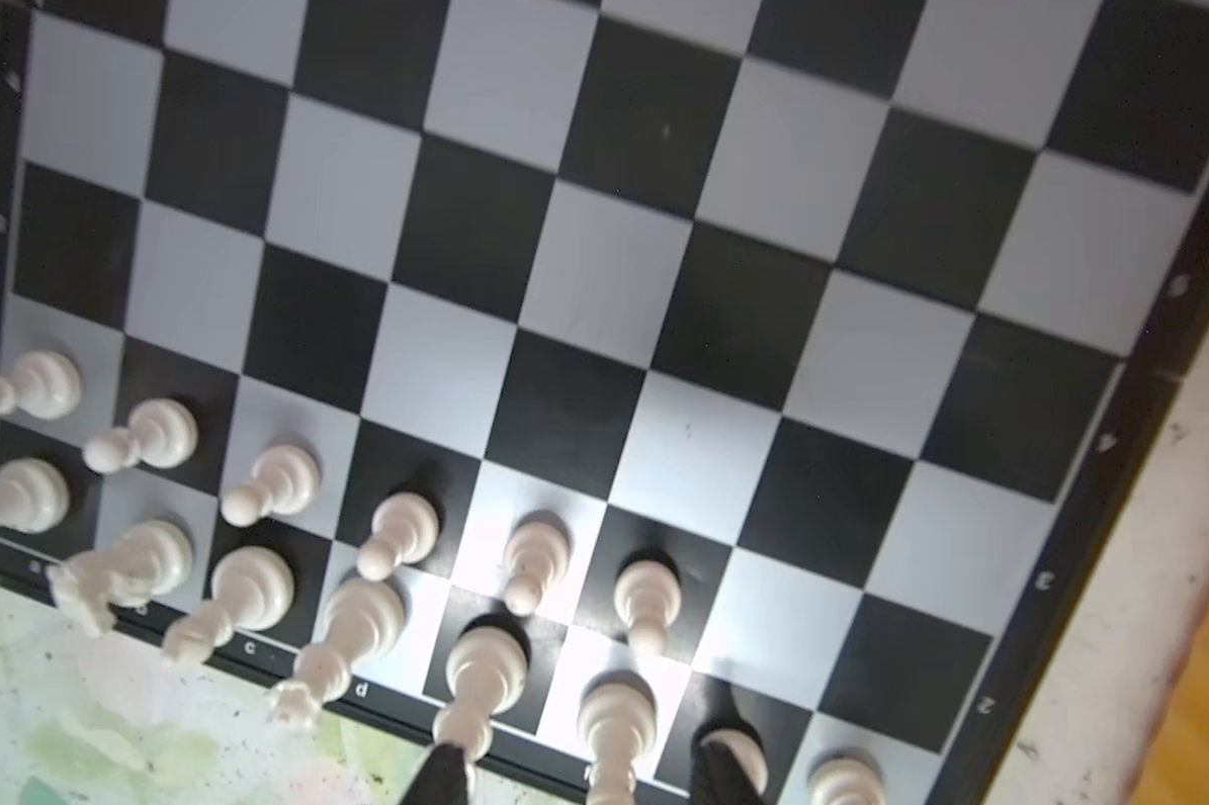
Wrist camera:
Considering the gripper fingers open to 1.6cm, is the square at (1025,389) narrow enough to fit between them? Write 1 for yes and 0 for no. 0
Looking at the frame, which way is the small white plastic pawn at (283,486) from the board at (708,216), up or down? Down.
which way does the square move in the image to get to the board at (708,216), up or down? Up.
